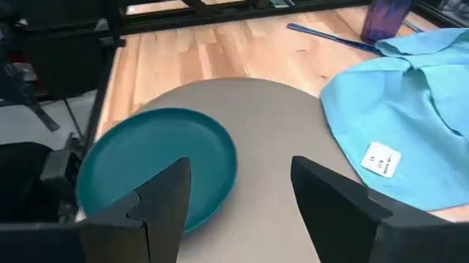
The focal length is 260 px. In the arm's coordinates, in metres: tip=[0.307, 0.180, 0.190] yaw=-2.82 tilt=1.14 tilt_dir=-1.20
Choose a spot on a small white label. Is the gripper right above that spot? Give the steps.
Small white label: at (381, 159)
Going straight down, the gripper lands: below the image
Gap right in the image ≈ 0.189 m
Gap up in the image ≈ 0.140 m
Image right, in the arm's axes = (cos(yaw), sin(yaw)) = (cos(-2.82), sin(-2.82)) = (-0.949, -0.316)
Image up, in the arm's axes = (-sin(yaw), cos(yaw)) = (0.316, -0.949)
Move = gap right × image right + gap up × image up = 0.189 × (-0.949, -0.316) + 0.140 × (0.316, -0.949) = (-0.135, -0.193) m
Target = tip + move = (0.307, 0.180) + (-0.135, -0.193) = (0.172, -0.013) m
Distance to move = √((-0.135)² + (-0.193)²) = 0.236 m
Lined up (within 0.02 m)? 0.236 ≥ 0.02, so no
